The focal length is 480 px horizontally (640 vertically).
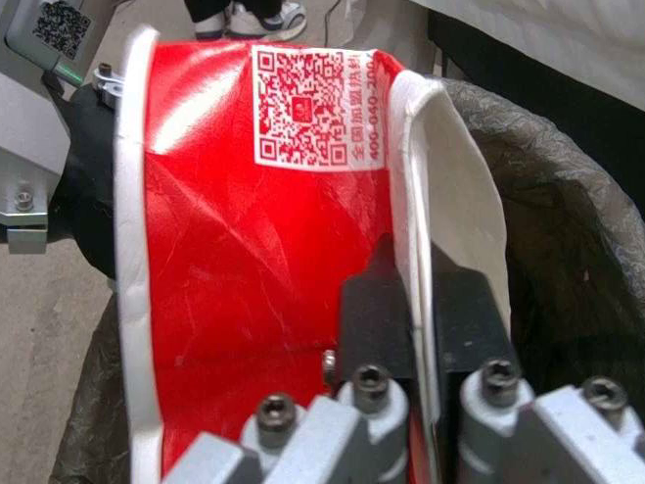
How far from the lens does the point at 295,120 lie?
0.536 feet

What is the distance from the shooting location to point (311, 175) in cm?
16.1

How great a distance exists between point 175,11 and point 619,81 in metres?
1.502

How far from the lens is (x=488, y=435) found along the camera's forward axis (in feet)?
0.283

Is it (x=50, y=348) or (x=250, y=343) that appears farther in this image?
(x=50, y=348)

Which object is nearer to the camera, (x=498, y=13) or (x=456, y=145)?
(x=456, y=145)

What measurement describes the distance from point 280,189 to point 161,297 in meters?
0.045

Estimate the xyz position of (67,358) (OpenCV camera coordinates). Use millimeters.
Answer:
(-366, 126, 713)

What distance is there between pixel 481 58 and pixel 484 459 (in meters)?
0.643

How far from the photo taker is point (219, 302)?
6.04 inches

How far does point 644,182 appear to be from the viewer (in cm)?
42.7

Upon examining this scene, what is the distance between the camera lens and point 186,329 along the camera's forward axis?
0.497 feet

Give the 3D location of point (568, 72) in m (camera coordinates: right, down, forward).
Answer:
(0.233, -0.121, 0.435)

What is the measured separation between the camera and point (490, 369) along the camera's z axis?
90mm

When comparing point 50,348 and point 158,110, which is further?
point 50,348

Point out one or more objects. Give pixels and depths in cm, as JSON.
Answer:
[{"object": "white QR label", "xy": [314, 106], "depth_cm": 16.5}]

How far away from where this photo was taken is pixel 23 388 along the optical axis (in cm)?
68.5

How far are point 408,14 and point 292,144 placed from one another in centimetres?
68.6
